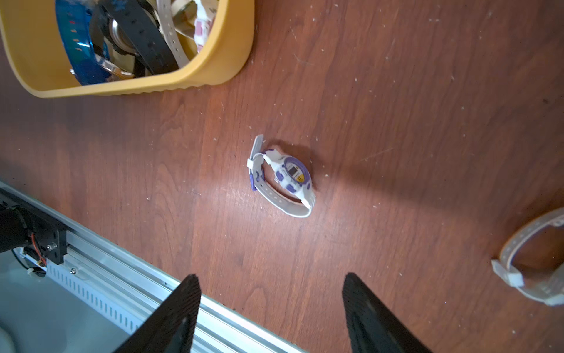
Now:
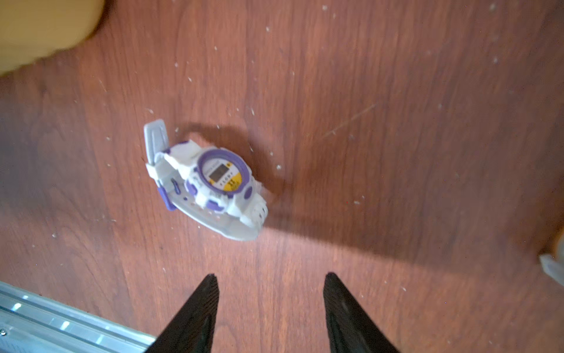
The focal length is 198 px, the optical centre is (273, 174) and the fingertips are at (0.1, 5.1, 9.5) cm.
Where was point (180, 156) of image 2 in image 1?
[271, 157]
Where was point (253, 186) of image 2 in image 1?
[310, 184]
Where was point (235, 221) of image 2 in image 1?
[296, 202]
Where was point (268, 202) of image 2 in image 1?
[316, 196]
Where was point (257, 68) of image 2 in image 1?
[325, 115]
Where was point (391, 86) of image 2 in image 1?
[403, 139]
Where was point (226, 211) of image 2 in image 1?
[295, 193]
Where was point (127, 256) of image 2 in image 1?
[200, 222]
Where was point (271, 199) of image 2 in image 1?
[318, 195]
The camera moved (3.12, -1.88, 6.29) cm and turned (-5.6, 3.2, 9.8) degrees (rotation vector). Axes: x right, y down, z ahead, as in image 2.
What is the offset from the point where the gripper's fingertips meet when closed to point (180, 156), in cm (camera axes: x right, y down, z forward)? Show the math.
Match in image 1: (271, 157)
Lens distortion: small
Corrected for the turn = (271, 157) rotated by (5.6, -3.2, -9.8) degrees = (255, 139)
Parallax in x = 255 - 180 = 75 px
Pixels from centre = 255 - 273 = -18 px
Depth = (focal length * move right - pixels from centre * move ahead) / parallax = (198 * 3.12 - (-18) * 6.29) / 75 = (617.76 - (-113.22)) / 75 = 730.98 / 75 = 9.7 cm
Right of the camera = (x - centre x) * depth / focal length = (180 - 273) * 9.7 / 198 = -4.6 cm
Down from the camera = (y - centre y) * depth / focal length = (156 - 174) * 9.7 / 198 = -0.9 cm
Offset = (right, down, depth) - fingertips = (-4.6, -0.9, 9.7) - (0.1, 5.1, 9.5) = (-4.7, -6.0, 0.2) cm
Between the fingers? no
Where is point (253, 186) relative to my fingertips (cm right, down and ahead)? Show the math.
Match in image 1: (310, 184)
Lens distortion: small
Corrected for the turn = (310, 184) rotated by (5.6, -3.2, -9.8) degrees = (298, 159)
Parallax in x = 298 - 253 = 45 px
Pixels from centre = 298 - 273 = 25 px
Depth = (focal length * move right - pixels from centre * move ahead) / parallax = (198 * 3.12 - 25 * 6.29) / 45 = (617.76 - 157.25) / 45 = 460.51 / 45 = 10.2 cm
Right of the camera = (x - centre x) * depth / focal length = (253 - 273) * 10.2 / 198 = -1.0 cm
Down from the camera = (y - centre y) * depth / focal length = (186 - 174) * 10.2 / 198 = 0.6 cm
Offset = (right, down, depth) - fingertips = (-1.0, 0.6, 10.2) - (0.1, 5.1, 9.5) = (-1.1, -4.5, 0.7) cm
Between the fingers? no
